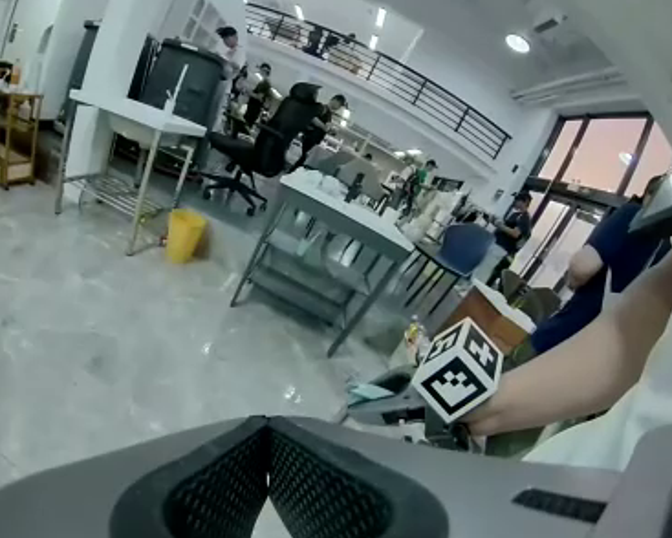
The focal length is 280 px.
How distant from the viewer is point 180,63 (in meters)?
1.566

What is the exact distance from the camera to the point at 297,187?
4.625 ft

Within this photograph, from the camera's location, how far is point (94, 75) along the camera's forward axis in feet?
3.748

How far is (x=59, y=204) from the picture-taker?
3.973ft

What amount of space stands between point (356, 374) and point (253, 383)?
2.293ft

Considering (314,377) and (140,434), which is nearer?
(140,434)

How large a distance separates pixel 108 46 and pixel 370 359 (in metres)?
2.699

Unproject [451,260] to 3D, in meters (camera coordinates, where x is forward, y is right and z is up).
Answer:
(2.216, 0.910, 0.068)

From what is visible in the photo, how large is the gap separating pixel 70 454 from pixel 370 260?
1.803m

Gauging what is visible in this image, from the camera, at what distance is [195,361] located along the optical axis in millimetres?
1052

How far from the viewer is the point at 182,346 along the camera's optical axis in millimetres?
1073

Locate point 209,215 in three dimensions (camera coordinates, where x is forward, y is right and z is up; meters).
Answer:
(1.714, -0.832, 0.377)

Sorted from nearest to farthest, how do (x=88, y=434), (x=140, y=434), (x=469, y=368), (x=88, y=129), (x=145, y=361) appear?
(x=469, y=368) < (x=88, y=434) < (x=140, y=434) < (x=145, y=361) < (x=88, y=129)

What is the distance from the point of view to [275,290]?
1.736 m

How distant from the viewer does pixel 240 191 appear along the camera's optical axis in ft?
6.455

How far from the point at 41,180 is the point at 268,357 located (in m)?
2.267

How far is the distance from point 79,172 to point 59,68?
1.100 metres

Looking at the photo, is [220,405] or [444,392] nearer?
[444,392]

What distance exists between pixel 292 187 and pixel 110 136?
142.1cm

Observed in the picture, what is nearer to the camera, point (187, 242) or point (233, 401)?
point (233, 401)

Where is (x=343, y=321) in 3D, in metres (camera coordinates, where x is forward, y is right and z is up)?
(1.918, 0.056, -0.358)

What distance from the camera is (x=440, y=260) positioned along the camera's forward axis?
208.1 cm

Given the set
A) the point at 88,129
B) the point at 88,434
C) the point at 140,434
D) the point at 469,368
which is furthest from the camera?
the point at 88,129
